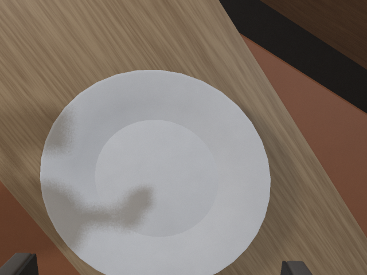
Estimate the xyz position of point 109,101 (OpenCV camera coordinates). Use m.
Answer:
(-0.075, -0.037, 0.278)

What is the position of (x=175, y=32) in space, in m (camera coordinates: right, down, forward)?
(-0.008, -0.106, 0.276)

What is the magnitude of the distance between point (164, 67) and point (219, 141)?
9.6cm

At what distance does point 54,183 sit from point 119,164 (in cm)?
7.1

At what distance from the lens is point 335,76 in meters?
1.152

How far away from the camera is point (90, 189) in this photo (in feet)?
1.020

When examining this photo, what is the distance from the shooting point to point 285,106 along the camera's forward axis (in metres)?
0.287

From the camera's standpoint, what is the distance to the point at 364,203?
30.7cm

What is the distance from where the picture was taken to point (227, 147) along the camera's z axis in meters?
0.289

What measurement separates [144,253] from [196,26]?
25.7 cm

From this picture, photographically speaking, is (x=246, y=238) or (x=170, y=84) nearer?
(x=170, y=84)

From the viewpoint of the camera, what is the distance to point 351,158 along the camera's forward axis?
29.6 cm

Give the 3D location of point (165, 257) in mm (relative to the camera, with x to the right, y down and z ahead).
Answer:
(-21, 140, 318)

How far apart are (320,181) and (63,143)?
28.1 cm

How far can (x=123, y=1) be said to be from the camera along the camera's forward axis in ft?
0.893

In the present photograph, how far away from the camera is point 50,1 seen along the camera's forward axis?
275 mm

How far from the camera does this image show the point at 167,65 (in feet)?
0.930

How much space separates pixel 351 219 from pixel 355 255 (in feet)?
0.157

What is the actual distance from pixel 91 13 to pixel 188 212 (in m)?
0.236

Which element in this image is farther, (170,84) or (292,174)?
(292,174)
